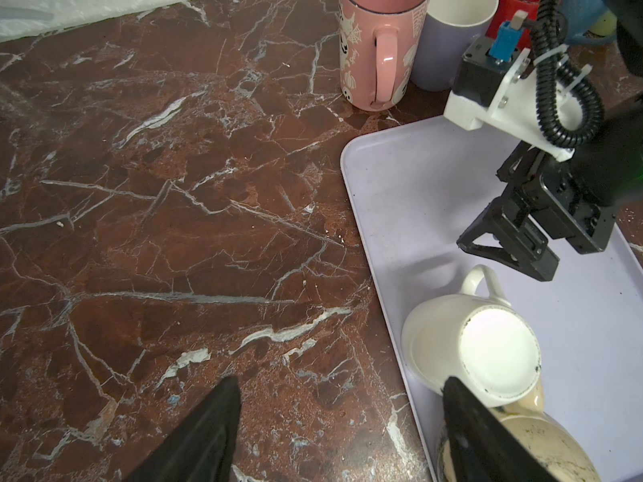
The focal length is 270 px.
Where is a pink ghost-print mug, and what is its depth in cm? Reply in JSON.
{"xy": [377, 37], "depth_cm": 24.1}
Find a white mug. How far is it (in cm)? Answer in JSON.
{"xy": [468, 338], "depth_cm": 17.2}
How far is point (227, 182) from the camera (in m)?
0.32
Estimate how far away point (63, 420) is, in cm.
25.1
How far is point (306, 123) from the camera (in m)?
0.34
